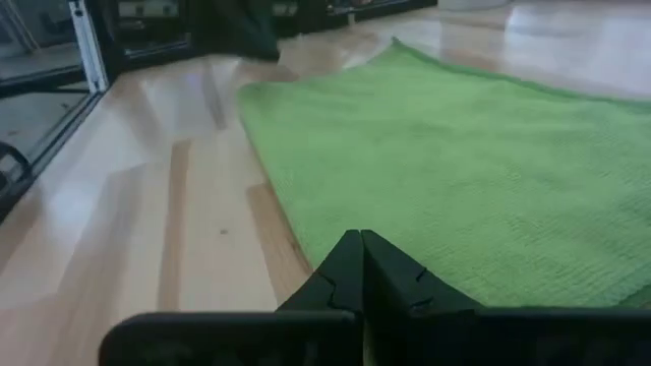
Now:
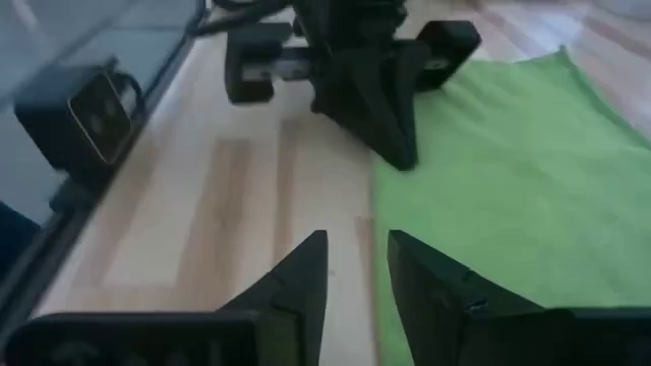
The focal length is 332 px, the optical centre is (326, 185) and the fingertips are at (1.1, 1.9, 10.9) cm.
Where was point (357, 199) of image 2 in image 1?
[247, 173]
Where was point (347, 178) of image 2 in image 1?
[236, 161]
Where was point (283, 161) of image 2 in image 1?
[175, 169]
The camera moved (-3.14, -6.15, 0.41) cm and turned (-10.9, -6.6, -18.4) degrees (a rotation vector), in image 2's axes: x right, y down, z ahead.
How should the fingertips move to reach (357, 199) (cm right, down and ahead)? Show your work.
Match in image 1: (247, 173)
Lens distortion: small
Corrected for the turn = (247, 173) rotated by (10.9, 6.6, 18.4) degrees = (302, 92)
Parallax in y = 92 - 199 = -107 px
Pixels from centre = 92 - 185 = -93 px
Depth = (focal length × move down - pixels from centre × move ahead) / parallax = (332 × (-6.15) - (-93) × 0.41) / (-107) = (-2041.8 - (-38.13)) / (-107) = -2003.67 / (-107) = 18.7 cm
Right of the camera = (x - centre x) × depth / focal length = (357 - 326) × 18.7 / 332 = 1.7 cm
Down from the camera = (y - centre y) × depth / focal length = (199 - 185) × 18.7 / 332 = 0.8 cm
Offset = (right, down, depth) - fingertips = (1.7, 0.8, 18.7) - (1.1, 1.9, 10.9) = (0.6, -1.1, 7.8) cm
Would the fingertips close on that exact spot? no
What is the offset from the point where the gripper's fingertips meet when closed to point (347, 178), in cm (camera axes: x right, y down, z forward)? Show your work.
Match in image 1: (236, 161)
Lens distortion: small
Corrected for the turn = (236, 161) rotated by (10.9, 6.6, 18.4) degrees = (295, 76)
Parallax in y = 76 - 178 = -102 px
Pixels from centre = 76 - 185 = -109 px
Depth = (focal length × move down - pixels from centre × move ahead) / parallax = (332 × (-6.15) - (-109) × 0.41) / (-102) = (-2041.8 - (-44.69)) / (-102) = -1997.11 / (-102) = 19.6 cm
Right of the camera = (x - centre x) × depth / focal length = (347 - 326) × 19.6 / 332 = 1.2 cm
Down from the camera = (y - centre y) × depth / focal length = (178 - 185) × 19.6 / 332 = -0.4 cm
Offset = (right, down, depth) - fingertips = (1.2, -0.4, 19.6) - (1.1, 1.9, 10.9) = (0.1, -2.3, 8.7) cm
Would the fingertips close on that exact spot? no
